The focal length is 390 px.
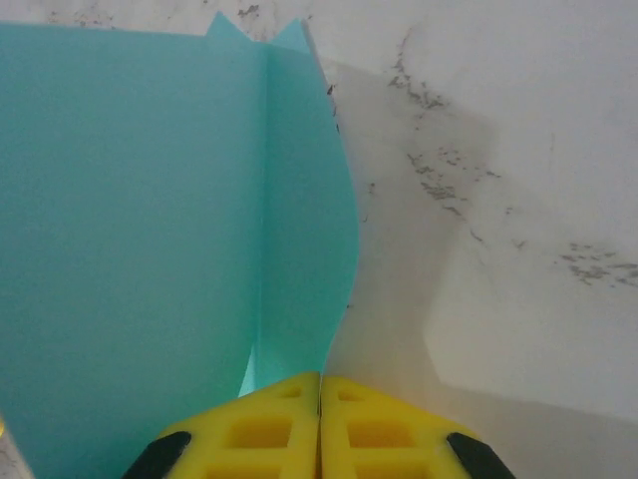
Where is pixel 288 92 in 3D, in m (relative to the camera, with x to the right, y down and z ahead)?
(-0.008, -0.038, 0.099)

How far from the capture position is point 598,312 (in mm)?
69

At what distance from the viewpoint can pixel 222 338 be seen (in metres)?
0.094

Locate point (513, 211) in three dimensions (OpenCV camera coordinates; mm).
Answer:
(38, -6, 75)

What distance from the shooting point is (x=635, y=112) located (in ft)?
0.217

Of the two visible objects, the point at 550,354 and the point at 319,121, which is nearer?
the point at 550,354

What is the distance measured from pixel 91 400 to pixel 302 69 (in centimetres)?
8.4

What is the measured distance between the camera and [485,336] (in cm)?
7.8

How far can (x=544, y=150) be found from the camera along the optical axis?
0.238ft

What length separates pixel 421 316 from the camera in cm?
8.4

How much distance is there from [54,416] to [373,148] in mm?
78

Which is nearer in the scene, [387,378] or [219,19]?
[387,378]

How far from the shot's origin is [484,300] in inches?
3.06

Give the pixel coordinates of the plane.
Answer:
[131,200]

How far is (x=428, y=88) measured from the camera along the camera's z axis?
83mm

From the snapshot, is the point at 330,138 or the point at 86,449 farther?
the point at 330,138

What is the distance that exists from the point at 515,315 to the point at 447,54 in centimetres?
5.5

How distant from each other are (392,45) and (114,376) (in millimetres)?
88
